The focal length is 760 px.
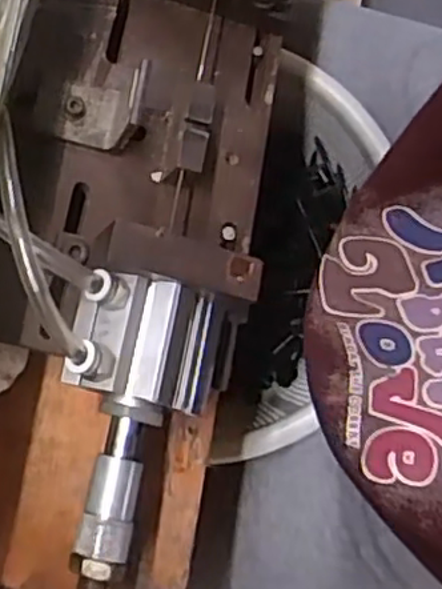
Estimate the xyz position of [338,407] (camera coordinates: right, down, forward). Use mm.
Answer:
(47, 44, 328)

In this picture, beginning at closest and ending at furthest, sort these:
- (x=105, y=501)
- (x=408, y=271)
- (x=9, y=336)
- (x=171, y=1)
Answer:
1. (x=408, y=271)
2. (x=105, y=501)
3. (x=9, y=336)
4. (x=171, y=1)

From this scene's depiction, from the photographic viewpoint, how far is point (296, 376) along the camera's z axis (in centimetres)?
70.1

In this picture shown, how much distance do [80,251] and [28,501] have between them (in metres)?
0.14

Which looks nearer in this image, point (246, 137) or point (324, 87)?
point (246, 137)

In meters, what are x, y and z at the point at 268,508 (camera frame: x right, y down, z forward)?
(0.033, 0.154, 0.598)

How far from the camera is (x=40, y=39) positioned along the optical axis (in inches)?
15.28

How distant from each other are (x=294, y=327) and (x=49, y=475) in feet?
1.03

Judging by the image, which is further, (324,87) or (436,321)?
(324,87)

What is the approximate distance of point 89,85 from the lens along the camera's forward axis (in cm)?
39.8

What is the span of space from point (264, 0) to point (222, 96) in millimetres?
59

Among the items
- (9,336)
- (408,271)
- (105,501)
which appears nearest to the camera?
(408,271)

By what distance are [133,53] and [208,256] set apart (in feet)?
0.48

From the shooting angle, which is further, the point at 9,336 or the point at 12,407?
the point at 12,407

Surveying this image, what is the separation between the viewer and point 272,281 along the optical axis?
0.67m

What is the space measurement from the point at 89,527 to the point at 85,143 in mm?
186

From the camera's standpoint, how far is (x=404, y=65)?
2.116 ft

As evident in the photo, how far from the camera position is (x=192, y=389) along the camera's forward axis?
0.36m

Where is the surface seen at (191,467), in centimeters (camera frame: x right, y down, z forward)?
(-1.7, 8.9, 41.7)

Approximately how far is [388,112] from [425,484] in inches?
16.37

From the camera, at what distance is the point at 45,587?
0.40m

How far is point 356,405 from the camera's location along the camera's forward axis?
1.066 feet

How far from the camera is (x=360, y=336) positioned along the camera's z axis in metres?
0.32
